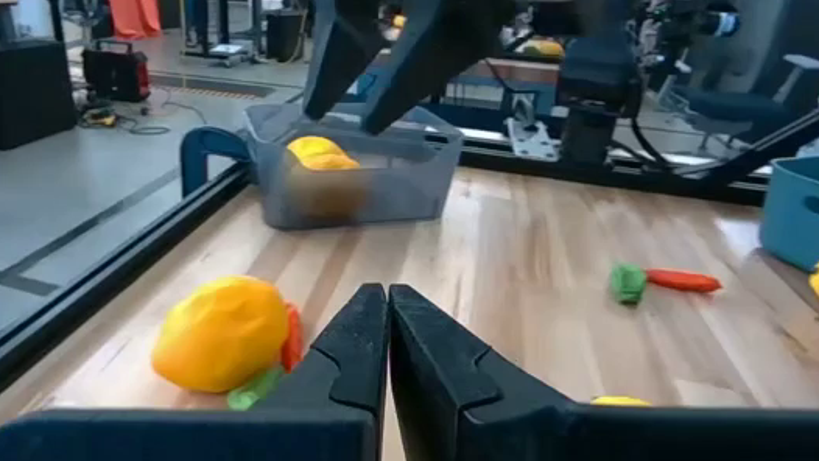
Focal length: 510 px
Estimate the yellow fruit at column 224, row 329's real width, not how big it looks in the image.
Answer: 5.2 centimetres
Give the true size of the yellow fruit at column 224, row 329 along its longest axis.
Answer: 7.4 centimetres
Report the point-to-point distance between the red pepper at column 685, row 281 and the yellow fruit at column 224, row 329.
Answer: 36.0 centimetres
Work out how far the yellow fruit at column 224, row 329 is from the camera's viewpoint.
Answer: 26.0 centimetres
